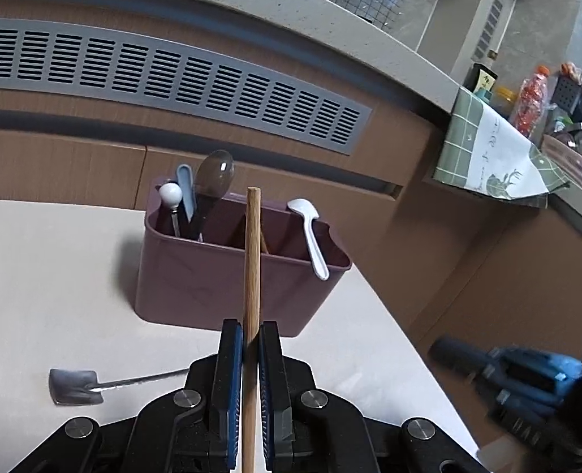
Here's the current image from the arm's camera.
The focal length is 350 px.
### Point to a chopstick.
x=252, y=263

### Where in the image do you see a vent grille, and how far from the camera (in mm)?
x=133, y=82, 325 mm

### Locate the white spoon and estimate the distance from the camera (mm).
x=313, y=246, 311 mm

